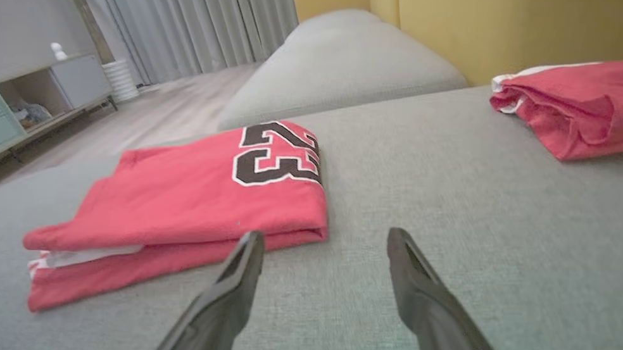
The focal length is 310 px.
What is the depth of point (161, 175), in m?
0.253
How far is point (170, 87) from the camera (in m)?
3.140
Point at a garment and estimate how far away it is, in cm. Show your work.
Pixel: (188, 202)
Edges: (24, 245), (319, 172)
Size in pixels = sqrt((319 - 24)^2 + (245 - 172)^2) = 304 px
Physical size: about 20.9 cm
Depth = focal length * physical size / size in pixels = 310 * 20.9 / 304 = 21.3 cm
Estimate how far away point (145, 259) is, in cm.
21.1
